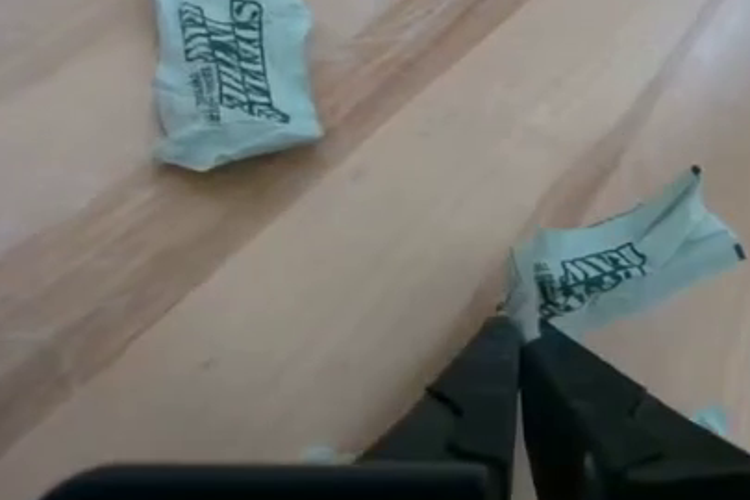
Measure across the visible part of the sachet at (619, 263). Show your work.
Physical size ≈ 2.1 cm
Edges: (601, 221), (639, 311)
Size in the image = √((639 - 601)² + (311 - 221)²) = 98 px
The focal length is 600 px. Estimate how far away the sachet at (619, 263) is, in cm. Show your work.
Depth = focal length × physical size / size in the image = 600 × 2.1 / 98 = 12.9 cm
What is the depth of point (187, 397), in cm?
8.8
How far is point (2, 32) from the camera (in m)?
0.104
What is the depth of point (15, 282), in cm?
8.6
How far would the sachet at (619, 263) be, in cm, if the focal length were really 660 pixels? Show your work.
Depth = focal length × physical size / size in the image = 660 × 2.1 / 98 = 14.1 cm
